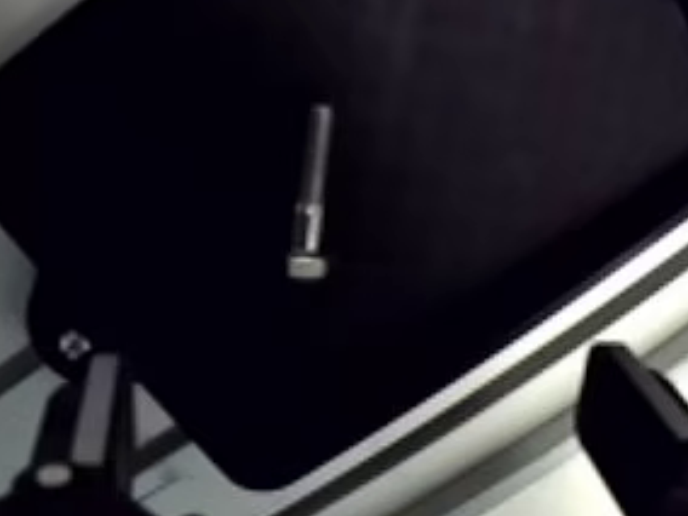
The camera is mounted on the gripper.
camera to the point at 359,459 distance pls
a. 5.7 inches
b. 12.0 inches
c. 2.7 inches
b. 12.0 inches
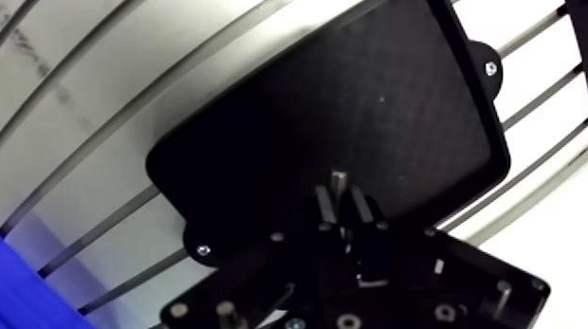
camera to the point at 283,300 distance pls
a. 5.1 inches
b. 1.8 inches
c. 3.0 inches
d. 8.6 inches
a. 5.1 inches
